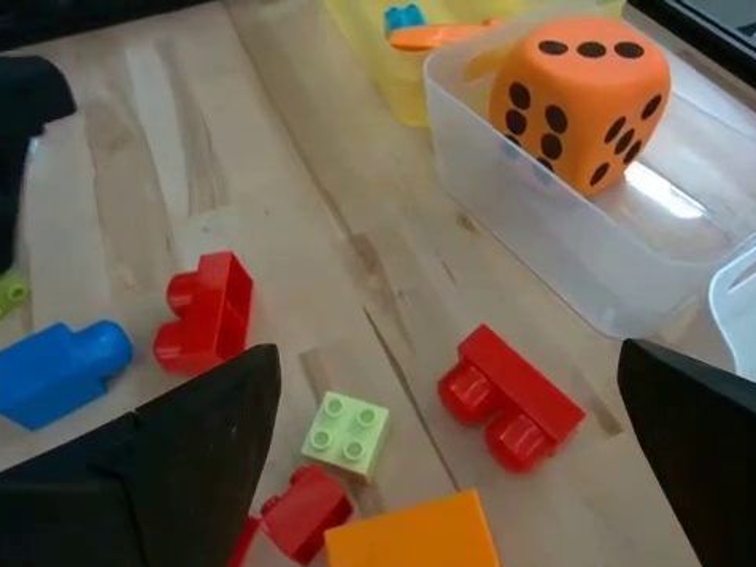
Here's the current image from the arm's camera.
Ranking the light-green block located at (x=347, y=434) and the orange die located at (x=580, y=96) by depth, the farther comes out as the orange die.
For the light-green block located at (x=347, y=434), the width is 3 cm.
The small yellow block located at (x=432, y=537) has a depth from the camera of 20 cm.
